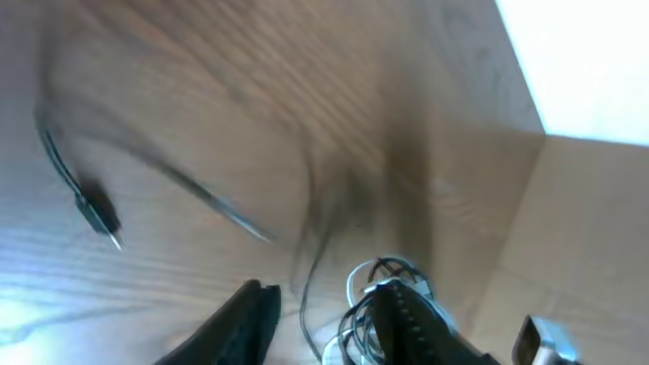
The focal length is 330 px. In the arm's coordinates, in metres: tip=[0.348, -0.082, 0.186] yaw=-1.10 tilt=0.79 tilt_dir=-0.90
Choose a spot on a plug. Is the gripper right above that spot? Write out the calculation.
Plug: at (98, 212)
Spot straight below the gripper: (126, 167)
Error right in the picture ~ -0.021 m
Error up in the picture ~ -0.028 m
Picture right, in the arm's axes = (cos(yaw), sin(yaw)) = (cos(-1.10), sin(-1.10)) = (0.454, -0.891)
Picture up, in the arm's axes = (-sin(yaw), cos(yaw)) = (0.891, 0.454)
Move = error right * picture right + error up * picture up = -0.021 * (0.454, -0.891) + (-0.028) * (0.891, 0.454) = (-0.034, 0.006) m
Target = tip + move = (0.348, -0.082) + (-0.034, 0.006) = (0.314, -0.076) m
Distance to move = sqrt((-0.034)**2 + 0.006**2) = 0.035 m
Lined up (within 0.02 m)? 0.035 >= 0.02, so no
